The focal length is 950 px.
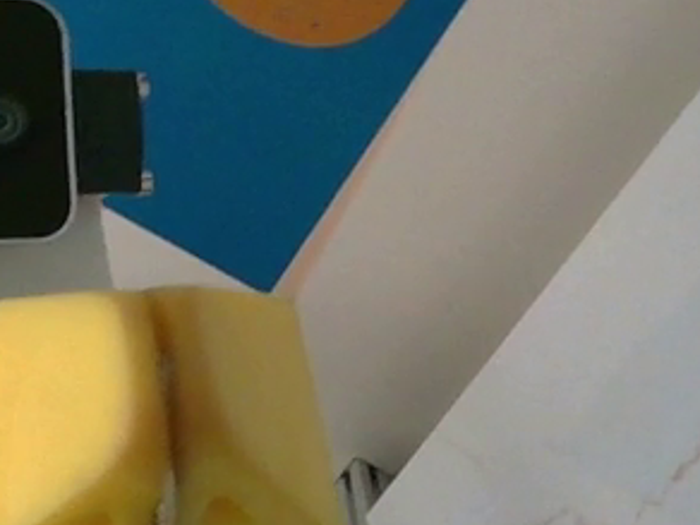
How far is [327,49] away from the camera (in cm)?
57.9

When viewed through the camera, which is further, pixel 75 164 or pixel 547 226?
pixel 547 226

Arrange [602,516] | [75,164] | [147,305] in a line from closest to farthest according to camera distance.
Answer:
1. [147,305]
2. [75,164]
3. [602,516]

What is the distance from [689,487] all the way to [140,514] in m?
0.37

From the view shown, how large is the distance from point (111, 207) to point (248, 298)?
53.4 cm

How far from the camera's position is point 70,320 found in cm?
7.6

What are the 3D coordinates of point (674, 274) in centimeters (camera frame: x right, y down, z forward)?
(16.1, 0.7, 48.5)

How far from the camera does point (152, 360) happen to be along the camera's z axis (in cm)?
7.4

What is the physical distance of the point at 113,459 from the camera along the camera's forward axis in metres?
0.07

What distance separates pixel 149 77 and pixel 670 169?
306 millimetres

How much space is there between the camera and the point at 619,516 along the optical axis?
0.42 m

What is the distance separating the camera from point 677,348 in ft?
1.48

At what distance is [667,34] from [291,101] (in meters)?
0.23

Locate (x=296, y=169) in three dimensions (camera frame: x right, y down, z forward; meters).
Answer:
(-0.035, -0.059, 0.605)

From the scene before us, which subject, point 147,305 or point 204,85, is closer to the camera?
point 147,305

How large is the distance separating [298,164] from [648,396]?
26.3cm

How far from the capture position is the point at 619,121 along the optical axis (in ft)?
2.01

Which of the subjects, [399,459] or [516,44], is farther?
[399,459]

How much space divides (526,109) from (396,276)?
13.4 centimetres

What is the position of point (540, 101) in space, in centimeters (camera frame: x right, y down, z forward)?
(11.6, -9.8, 60.3)

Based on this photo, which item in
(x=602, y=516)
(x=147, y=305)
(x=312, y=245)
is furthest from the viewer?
(x=312, y=245)

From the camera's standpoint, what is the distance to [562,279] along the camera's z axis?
1.896ft

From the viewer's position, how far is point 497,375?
1.918ft
